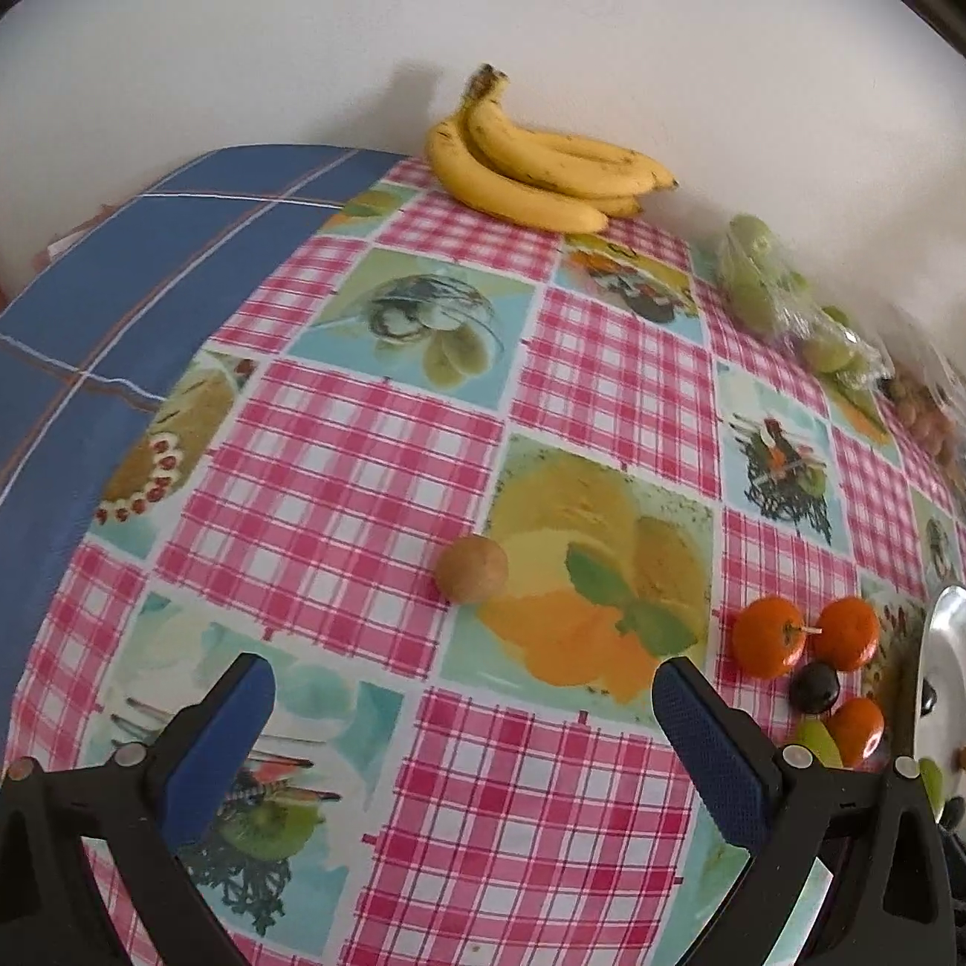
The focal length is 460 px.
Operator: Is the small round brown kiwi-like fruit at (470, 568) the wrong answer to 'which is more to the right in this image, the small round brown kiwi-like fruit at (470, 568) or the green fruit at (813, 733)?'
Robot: yes
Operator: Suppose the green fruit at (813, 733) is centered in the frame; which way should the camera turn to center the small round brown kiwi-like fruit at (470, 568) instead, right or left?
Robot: left
